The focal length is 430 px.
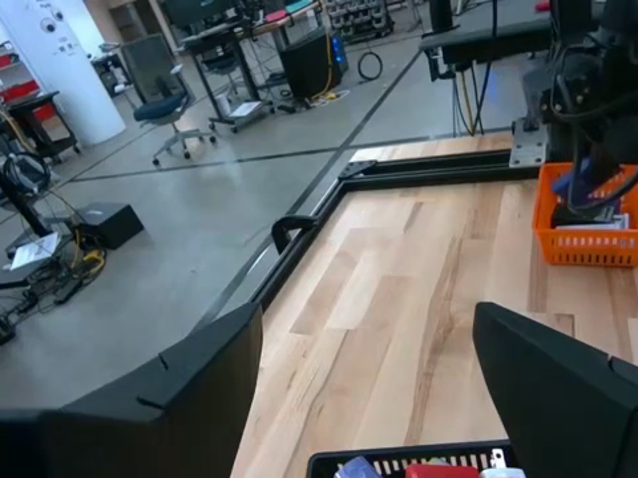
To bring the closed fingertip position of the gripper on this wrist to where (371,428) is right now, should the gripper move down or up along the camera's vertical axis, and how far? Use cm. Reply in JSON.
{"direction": "down", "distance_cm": 15.0}

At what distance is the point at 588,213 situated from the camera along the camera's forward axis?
0.463 metres

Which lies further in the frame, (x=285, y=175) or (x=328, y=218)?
(x=285, y=175)

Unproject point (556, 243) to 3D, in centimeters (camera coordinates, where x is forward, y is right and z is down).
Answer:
(45.7, 25.7, 0.5)

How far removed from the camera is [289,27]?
5.147 metres

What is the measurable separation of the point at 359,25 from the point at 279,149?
3.074m

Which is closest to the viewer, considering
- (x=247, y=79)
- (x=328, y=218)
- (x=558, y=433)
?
(x=558, y=433)

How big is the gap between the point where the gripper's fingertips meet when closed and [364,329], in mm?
391

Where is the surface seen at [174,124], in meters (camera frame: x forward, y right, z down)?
(4.966, -1.645, -1.312)

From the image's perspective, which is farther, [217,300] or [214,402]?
[217,300]

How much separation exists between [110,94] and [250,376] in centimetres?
658.7

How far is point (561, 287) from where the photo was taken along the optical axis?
0.448 meters

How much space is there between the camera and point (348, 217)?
2.352 ft

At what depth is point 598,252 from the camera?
44.3cm

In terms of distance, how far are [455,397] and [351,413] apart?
9.7 cm

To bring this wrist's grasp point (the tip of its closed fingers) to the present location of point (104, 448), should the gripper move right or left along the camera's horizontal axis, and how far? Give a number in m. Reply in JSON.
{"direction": "left", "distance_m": 0.036}

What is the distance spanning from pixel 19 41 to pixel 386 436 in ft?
19.704

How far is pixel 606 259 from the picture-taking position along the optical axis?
444 millimetres

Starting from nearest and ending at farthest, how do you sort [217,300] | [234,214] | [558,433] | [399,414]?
1. [558,433]
2. [399,414]
3. [217,300]
4. [234,214]

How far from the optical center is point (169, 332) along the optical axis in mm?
2177

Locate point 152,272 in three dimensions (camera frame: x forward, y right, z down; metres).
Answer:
(2.752, -1.056, 0.215)

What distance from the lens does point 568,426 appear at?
69mm

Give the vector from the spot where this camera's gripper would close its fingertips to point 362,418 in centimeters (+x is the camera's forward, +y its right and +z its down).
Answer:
(28.6, 2.7, 14.7)

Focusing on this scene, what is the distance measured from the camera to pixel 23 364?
2.344 meters

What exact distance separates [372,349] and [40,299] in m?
3.176

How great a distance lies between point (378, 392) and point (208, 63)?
5.102 m

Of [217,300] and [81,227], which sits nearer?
[217,300]
